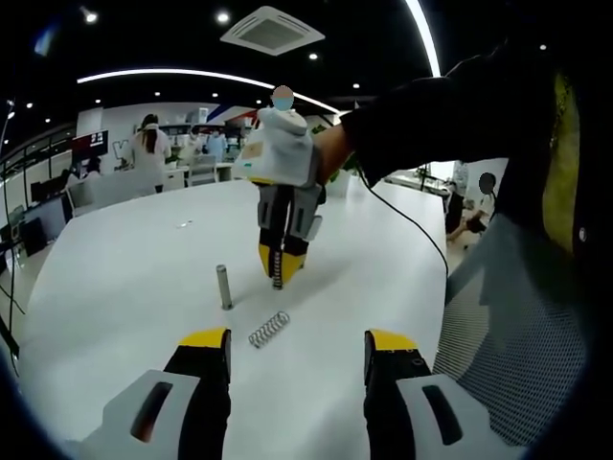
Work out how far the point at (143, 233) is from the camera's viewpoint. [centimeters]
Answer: 40.9
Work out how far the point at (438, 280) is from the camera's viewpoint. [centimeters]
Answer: 31.2
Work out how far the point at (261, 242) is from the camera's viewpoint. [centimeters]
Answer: 26.6
